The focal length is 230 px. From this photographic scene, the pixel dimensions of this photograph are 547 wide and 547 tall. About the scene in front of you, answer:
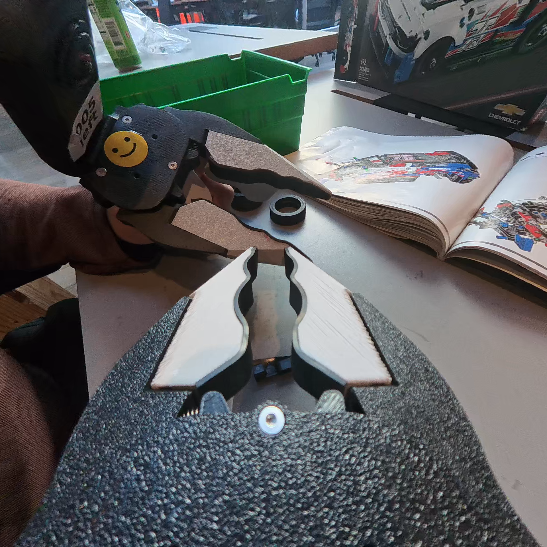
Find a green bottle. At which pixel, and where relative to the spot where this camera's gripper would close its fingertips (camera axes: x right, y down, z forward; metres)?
[115, 35], offset (-0.320, -0.469, 0.313)

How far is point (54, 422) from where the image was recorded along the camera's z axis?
0.209 metres

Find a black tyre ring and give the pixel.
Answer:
(287, 211)

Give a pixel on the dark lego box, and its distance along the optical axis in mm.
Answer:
(444, 59), 403 mm

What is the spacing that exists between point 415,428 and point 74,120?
0.181 meters

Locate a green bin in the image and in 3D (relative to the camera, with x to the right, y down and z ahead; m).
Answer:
(236, 97), at (-0.044, -0.210, 0.274)

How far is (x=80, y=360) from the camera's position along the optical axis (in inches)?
11.04

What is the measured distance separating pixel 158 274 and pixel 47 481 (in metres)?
0.178

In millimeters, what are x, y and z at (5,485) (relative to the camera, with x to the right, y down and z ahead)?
(-180, 143, 155)

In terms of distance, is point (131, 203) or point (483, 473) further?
point (131, 203)

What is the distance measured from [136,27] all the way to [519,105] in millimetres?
808

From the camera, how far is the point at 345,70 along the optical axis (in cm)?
57.3

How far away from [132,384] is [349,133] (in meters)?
0.448

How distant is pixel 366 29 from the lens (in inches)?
19.50

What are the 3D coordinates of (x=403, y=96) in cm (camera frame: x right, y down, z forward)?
(27.6, -37.6, 48.8)

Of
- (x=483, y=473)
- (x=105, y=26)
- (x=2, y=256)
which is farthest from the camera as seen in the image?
(x=105, y=26)

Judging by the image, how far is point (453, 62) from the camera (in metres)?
0.394

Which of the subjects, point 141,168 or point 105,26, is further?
point 105,26

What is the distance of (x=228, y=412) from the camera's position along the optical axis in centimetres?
5.6

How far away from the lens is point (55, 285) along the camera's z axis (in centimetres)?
87.2

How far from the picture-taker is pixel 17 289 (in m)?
0.664
